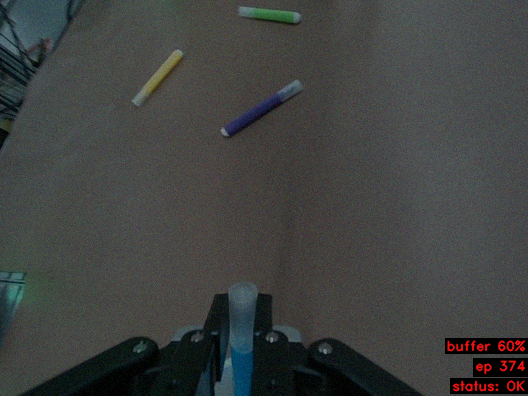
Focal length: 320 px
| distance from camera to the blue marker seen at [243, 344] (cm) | 15.6 |
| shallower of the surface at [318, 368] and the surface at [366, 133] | surface at [318, 368] |
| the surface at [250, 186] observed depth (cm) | 42.3 |
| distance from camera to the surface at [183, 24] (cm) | 64.9 |
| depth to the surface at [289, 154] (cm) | 42.0 |
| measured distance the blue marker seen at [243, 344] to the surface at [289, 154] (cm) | 29.8 |
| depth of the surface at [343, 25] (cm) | 47.5 |
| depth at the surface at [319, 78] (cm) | 45.1 |
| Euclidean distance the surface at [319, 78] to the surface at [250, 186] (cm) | 18.4 |
